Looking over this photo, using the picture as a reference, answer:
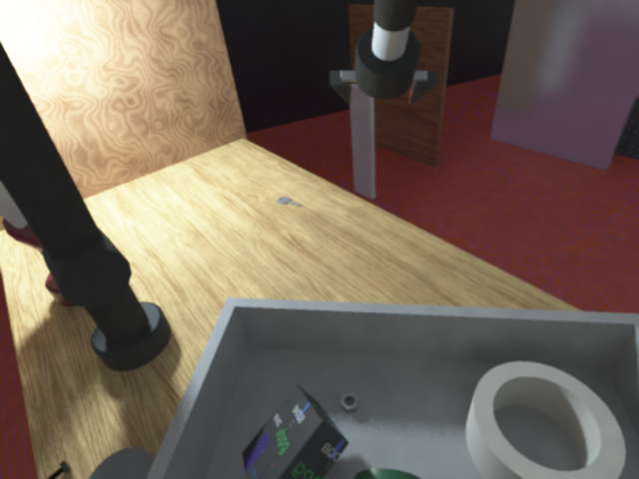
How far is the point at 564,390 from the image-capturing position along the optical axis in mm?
323

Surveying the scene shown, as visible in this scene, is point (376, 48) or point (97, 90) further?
point (97, 90)

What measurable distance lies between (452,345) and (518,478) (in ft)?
0.430

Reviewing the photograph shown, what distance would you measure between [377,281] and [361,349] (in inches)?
4.73

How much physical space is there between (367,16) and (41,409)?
2733 millimetres

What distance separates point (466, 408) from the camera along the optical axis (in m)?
0.364

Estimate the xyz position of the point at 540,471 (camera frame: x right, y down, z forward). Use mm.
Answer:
(160, 168, 275)

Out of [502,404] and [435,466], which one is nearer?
[435,466]

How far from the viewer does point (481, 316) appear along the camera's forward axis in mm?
359

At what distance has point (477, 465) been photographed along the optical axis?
320 millimetres

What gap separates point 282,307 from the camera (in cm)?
39.3

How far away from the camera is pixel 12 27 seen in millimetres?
611

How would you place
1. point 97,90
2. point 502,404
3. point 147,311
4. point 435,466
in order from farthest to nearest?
point 97,90
point 147,311
point 502,404
point 435,466

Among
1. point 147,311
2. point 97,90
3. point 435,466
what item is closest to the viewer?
point 435,466

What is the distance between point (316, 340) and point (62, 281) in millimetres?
253

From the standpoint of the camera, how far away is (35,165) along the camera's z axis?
0.307 m

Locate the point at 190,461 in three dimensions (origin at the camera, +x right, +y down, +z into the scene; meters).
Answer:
(-0.107, 0.184, 0.314)

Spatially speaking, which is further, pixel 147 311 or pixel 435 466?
pixel 147 311

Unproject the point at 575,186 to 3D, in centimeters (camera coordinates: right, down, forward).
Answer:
(154.9, -32.3, 229.2)

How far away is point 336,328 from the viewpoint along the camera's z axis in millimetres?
400

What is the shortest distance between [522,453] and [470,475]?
5.1 cm

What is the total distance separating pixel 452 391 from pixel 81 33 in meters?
0.811

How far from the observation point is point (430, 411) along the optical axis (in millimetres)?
365
